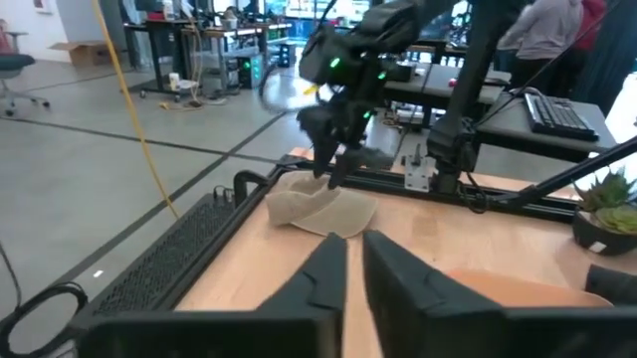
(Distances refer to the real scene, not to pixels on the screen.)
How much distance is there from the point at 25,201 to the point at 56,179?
305 mm

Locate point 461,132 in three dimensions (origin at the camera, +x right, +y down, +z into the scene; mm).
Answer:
(273, -97, 626)

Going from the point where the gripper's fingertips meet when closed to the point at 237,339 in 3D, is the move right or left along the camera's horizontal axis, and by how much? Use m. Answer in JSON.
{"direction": "left", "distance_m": 0.019}

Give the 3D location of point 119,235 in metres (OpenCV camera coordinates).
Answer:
(-1.181, 0.311, 1.878)

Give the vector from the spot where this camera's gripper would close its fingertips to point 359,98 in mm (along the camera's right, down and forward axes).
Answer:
(46, -139, 355)

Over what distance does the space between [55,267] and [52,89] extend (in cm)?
396.3

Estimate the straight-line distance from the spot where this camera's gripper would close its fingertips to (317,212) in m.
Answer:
0.460

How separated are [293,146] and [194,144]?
3.111ft

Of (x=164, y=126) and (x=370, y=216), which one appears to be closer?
(x=370, y=216)

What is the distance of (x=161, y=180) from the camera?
8.104 ft

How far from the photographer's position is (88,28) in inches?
204.62

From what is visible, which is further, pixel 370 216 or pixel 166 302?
pixel 370 216

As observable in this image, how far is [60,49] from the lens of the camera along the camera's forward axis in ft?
16.729

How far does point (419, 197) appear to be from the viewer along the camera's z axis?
691mm

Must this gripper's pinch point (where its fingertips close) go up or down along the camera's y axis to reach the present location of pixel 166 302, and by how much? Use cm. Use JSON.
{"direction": "down", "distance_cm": 13.3}

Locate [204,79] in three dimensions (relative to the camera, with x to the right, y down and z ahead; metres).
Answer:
(-1.724, -1.530, 4.751)

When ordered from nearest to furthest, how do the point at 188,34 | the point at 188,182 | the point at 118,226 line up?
the point at 118,226, the point at 188,182, the point at 188,34

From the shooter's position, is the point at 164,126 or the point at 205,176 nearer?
the point at 205,176

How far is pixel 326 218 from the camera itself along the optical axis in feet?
1.851

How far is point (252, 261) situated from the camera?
1.627ft

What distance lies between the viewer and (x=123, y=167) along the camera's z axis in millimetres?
2614

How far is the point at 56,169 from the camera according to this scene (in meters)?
2.534

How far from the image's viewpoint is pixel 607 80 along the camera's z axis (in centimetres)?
308.9

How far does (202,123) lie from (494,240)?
11.613 ft

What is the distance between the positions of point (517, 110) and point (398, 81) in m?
0.432

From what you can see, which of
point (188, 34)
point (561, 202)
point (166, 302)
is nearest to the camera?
point (166, 302)

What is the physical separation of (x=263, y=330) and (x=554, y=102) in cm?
143.2
